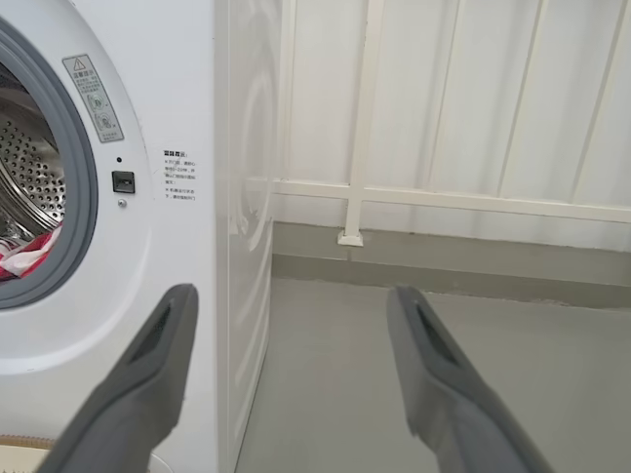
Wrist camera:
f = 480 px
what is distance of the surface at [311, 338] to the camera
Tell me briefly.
The surface at [311, 338] sits about 1.1 m away.

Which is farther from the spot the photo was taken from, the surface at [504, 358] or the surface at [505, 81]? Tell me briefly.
The surface at [505, 81] is further away.

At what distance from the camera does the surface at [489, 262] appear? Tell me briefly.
Approximately 1.4 m.

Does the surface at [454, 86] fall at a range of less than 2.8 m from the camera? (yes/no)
Yes

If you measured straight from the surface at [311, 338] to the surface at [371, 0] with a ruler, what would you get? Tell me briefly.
That's roughly 0.8 m.

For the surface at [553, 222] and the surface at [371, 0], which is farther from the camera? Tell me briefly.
The surface at [553, 222], I'd say.

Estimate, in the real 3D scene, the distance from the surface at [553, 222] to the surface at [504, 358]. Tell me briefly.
The distance is about 0.7 m.

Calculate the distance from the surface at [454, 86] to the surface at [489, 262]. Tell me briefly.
I get 0.5 m.

